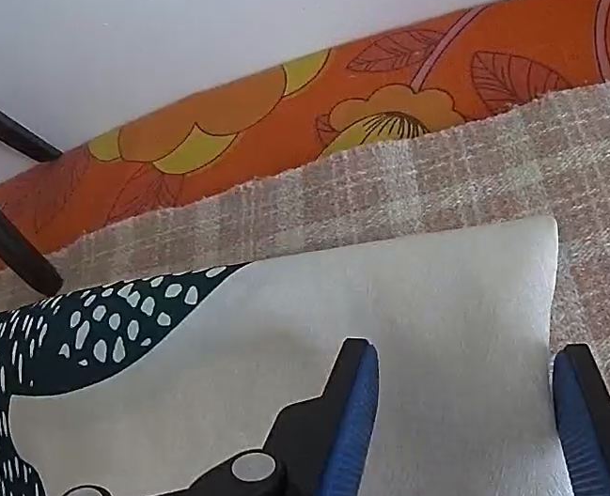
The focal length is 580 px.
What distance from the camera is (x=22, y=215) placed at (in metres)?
0.34

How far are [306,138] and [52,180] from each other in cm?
18.1

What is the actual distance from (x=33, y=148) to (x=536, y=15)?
1.000ft

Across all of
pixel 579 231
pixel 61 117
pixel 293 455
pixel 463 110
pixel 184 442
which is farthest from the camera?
pixel 61 117

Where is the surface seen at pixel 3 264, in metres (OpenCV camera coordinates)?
(-0.183, 0.012, 0.314)

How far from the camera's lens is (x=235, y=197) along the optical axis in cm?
25.9

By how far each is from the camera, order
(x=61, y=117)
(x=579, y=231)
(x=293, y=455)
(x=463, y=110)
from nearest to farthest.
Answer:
(x=293, y=455)
(x=579, y=231)
(x=463, y=110)
(x=61, y=117)

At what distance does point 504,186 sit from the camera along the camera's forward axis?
207 mm

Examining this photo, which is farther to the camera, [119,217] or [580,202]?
[119,217]

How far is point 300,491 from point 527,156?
17.0 cm

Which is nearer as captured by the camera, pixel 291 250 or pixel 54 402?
pixel 54 402

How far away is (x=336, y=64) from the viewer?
0.29 meters

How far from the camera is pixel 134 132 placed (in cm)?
33.1

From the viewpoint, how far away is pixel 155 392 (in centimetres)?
14.9

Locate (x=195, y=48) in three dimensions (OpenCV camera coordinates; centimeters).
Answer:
(-6.3, -10.5, 30.0)

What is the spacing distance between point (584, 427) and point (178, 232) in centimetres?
20.8

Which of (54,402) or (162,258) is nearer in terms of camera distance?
(54,402)

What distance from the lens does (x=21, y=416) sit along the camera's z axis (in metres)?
0.16

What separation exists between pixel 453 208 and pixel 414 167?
0.03 meters

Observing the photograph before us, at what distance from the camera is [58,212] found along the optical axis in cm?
32.6

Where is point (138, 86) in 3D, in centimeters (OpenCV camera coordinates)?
(-9.9, -8.9, 31.8)

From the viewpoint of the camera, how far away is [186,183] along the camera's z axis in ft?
0.95

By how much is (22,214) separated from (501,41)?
303 mm
